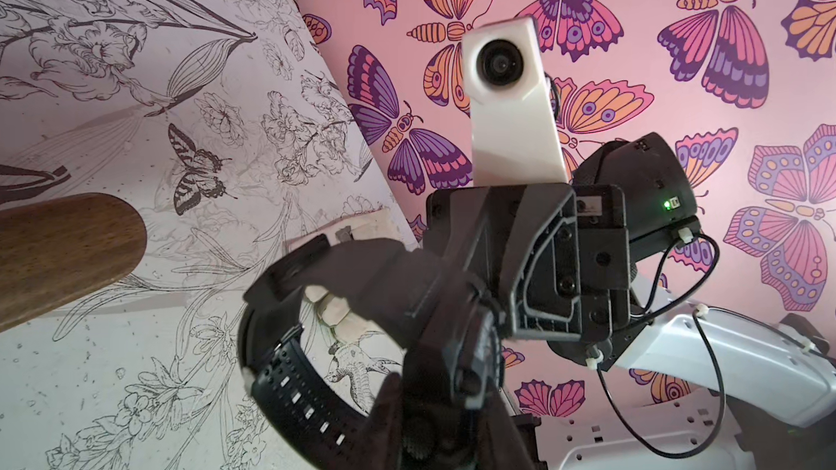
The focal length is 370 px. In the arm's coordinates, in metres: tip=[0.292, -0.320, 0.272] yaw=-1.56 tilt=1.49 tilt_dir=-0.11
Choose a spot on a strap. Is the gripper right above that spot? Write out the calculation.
Strap: pixel (298, 378)
Spot straight below the gripper: (289, 454)
Gap right in the picture ≈ -0.007 m (as if seen from straight overhead; perspective puts the point's pixel right of the landing spot)
Gap up in the picture ≈ 0.019 m
Picture right, in the arm's axes = (cos(yaw), sin(yaw)) = (cos(-1.56), sin(-1.56)) = (0.011, -1.000)
Picture up, in the arm's axes = (-sin(yaw), cos(yaw)) = (1.000, 0.011)
Move = gap right · picture right + gap up · picture up = -0.007 · (0.011, -1.000) + 0.019 · (1.000, 0.011) = (0.019, 0.007) m
Goal = tip + move = (0.292, -0.320) + (0.019, 0.007) = (0.311, -0.313) m
Length of the move = √(0.019² + 0.007²) = 0.02025 m
Lined up (within 0.02 m)? 0.02025 ≥ 0.02, so no
